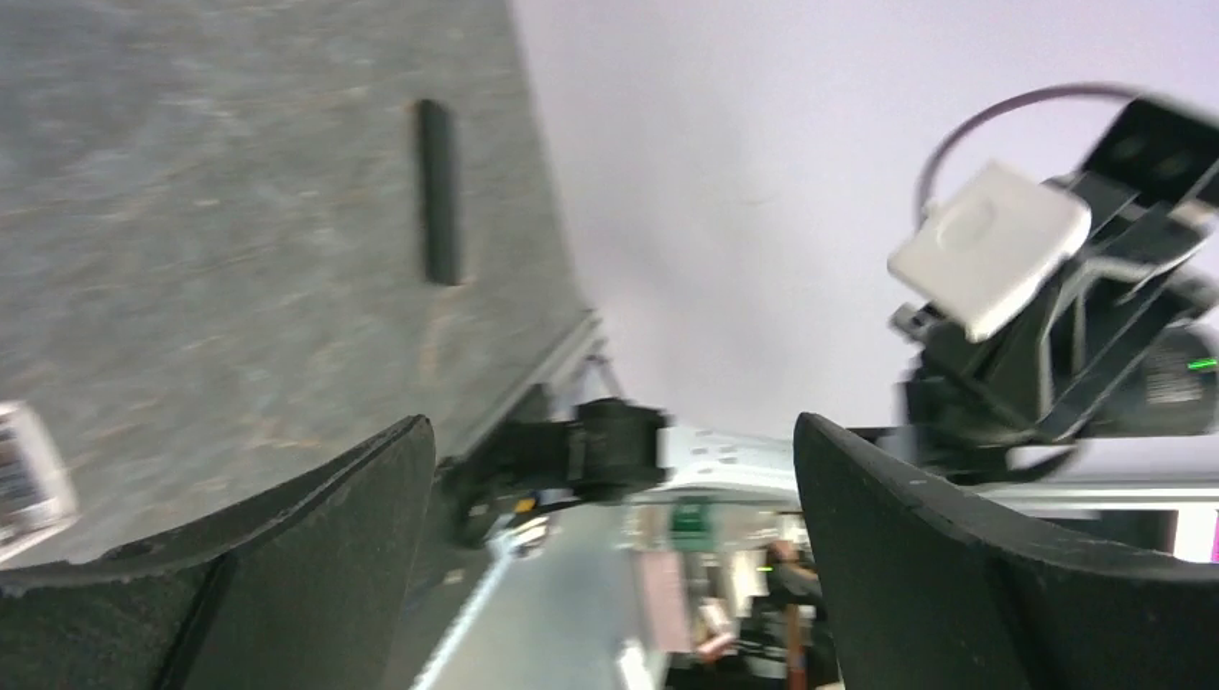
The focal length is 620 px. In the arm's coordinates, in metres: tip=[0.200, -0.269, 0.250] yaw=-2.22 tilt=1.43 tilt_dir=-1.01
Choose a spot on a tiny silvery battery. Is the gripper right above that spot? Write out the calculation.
Tiny silvery battery: at (39, 513)
Where the gripper would land: (40, 469)
Gap right in the image ≈ 0.003 m
Gap up in the image ≈ -0.015 m
Image right, in the arm's axes = (cos(yaw), sin(yaw)) = (cos(-2.22), sin(-2.22)) = (-0.605, -0.797)
Image up, in the arm's axes = (-sin(yaw), cos(yaw)) = (0.797, -0.605)
Move = gap right × image right + gap up × image up = 0.003 × (-0.605, -0.797) + (-0.015) × (0.797, -0.605) = (-0.014, 0.007) m
Goal = tip + move = (0.200, -0.269) + (-0.014, 0.007) = (0.186, -0.262) m
Length of the move = √((-0.014)² + 0.007²) = 0.016 m
Lined up (within 0.02 m)? 0.016 < 0.02, so yes
